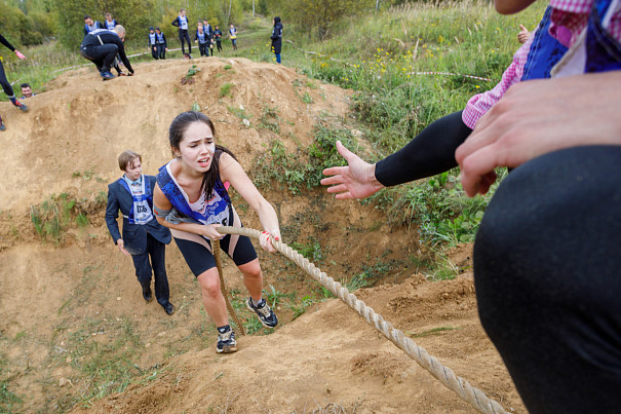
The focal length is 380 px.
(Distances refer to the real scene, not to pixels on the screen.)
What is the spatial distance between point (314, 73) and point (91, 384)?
683 centimetres

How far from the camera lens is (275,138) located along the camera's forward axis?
21.0 ft

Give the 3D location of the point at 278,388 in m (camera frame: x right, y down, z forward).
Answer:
(-0.17, 1.00, 2.14)

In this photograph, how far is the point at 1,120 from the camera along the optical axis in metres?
6.51

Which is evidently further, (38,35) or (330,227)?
(38,35)

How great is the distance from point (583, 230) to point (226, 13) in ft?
120

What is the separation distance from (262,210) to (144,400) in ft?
5.17

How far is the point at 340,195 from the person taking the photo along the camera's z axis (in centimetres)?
147

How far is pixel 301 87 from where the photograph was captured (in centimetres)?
726

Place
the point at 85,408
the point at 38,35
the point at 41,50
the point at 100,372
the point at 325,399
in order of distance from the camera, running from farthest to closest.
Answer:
the point at 38,35 > the point at 41,50 > the point at 100,372 > the point at 85,408 > the point at 325,399

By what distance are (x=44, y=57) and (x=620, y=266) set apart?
76.2 ft

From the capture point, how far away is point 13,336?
18.1ft

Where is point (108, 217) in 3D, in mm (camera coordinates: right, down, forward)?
(-2560, 128, 4895)

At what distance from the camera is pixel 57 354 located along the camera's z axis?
5226 millimetres

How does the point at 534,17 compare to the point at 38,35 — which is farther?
the point at 38,35

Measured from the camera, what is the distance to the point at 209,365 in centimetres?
311

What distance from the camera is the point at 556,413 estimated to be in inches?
18.5

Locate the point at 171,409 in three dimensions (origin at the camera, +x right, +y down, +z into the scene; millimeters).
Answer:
(-895, 1308, 2514)

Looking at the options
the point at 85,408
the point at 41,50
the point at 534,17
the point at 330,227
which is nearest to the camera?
the point at 85,408

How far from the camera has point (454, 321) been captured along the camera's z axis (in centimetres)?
276

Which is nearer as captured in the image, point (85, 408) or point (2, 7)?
point (85, 408)

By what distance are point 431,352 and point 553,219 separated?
6.80 ft

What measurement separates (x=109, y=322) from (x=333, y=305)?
359cm
